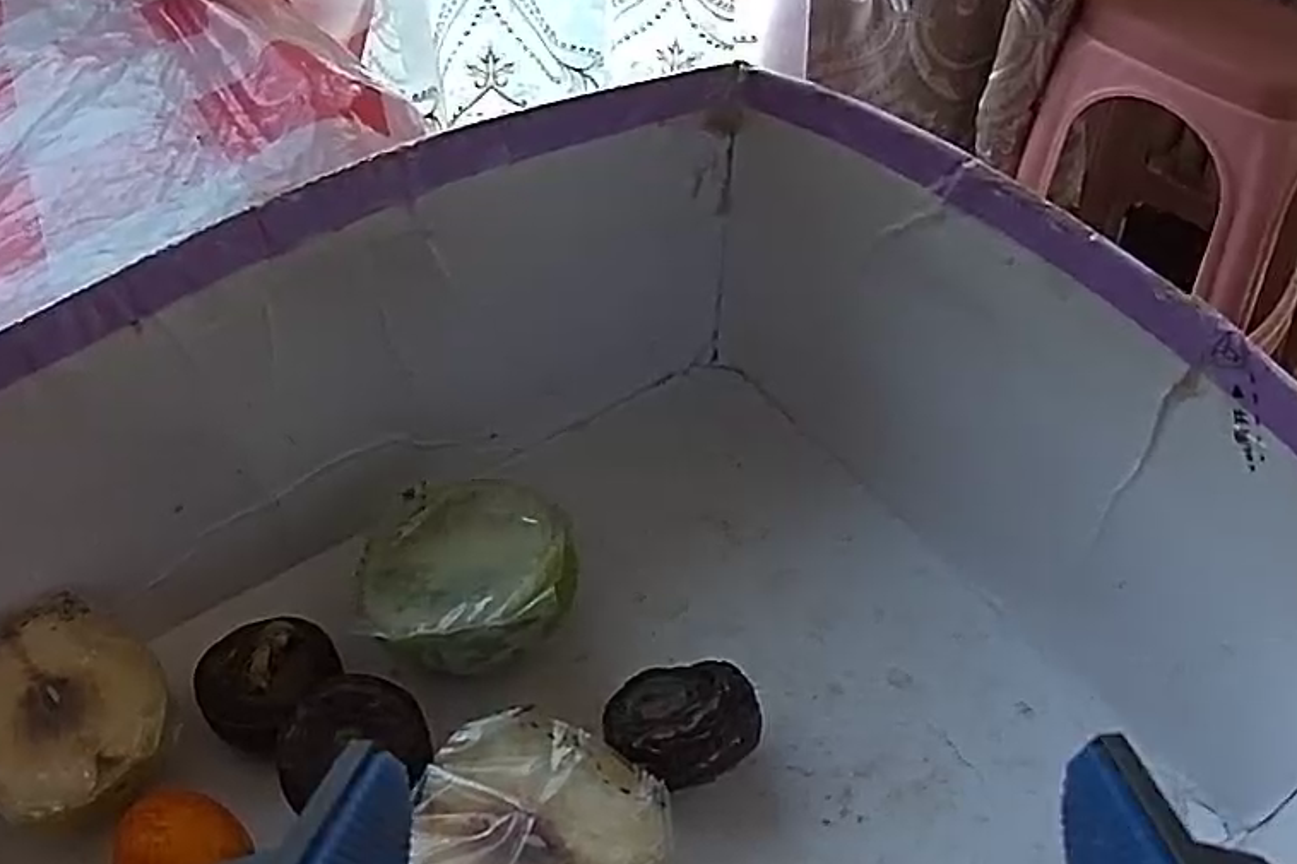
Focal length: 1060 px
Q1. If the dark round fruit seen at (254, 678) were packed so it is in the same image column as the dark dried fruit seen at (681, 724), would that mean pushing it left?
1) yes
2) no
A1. 2) no

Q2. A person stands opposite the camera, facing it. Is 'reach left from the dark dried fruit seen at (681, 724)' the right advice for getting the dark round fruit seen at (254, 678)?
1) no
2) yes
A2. 1) no

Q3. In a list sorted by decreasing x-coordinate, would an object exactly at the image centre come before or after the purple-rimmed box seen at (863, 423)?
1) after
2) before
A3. 1) after

